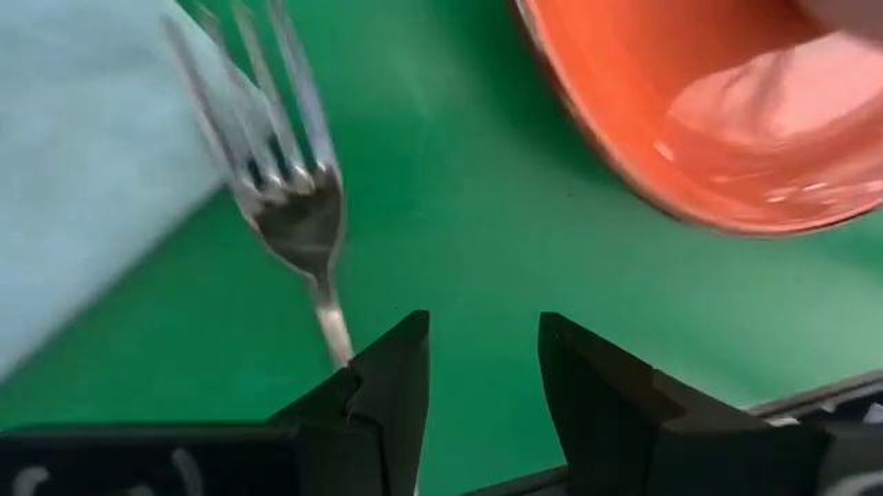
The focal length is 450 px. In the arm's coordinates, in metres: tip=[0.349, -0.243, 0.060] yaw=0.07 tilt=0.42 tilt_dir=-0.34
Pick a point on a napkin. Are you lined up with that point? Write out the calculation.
Napkin: at (83, 164)
Where the gripper would land: (423, 245)
Offset right in the image ≈ -0.082 m
Offset up in the image ≈ 0.039 m
Image right, in the arm's axes = (cos(yaw), sin(yaw)) = (cos(0.07), sin(0.07)) = (0.998, 0.070)
Image up, in the arm's axes = (-sin(yaw), cos(yaw)) = (-0.070, 0.998)
Move = offset right × image right + offset up × image up = -0.082 × (0.998, 0.070) + 0.039 × (-0.070, 0.998) = (-0.085, 0.033) m
New position = tip + move = (0.349, -0.243) + (-0.085, 0.033) = (0.264, -0.210) m
Distance to move = √((-0.085)² + 0.033²) = 0.091 m
Lined up (within 0.02 m)? 0.091 ≥ 0.02, so no
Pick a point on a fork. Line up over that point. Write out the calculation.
Fork: at (282, 193)
Where the gripper would land: (423, 245)
Offset right in the image ≈ -0.040 m
Offset up in the image ≈ 0.025 m
Image right, in the arm's axes = (cos(yaw), sin(yaw)) = (cos(0.07), sin(0.07)) = (0.998, 0.070)
Image up, in the arm's axes = (-sin(yaw), cos(yaw)) = (-0.070, 0.998)
Move = offset right × image right + offset up × image up = -0.040 × (0.998, 0.070) + 0.025 × (-0.070, 0.998) = (-0.042, 0.022) m
New position = tip + move = (0.349, -0.243) + (-0.042, 0.022) = (0.307, -0.221) m
Distance to move = √((-0.042)² + 0.022²) = 0.047 m
Lined up before the move (within 0.02 m)? 0.047 ≥ 0.02, so no
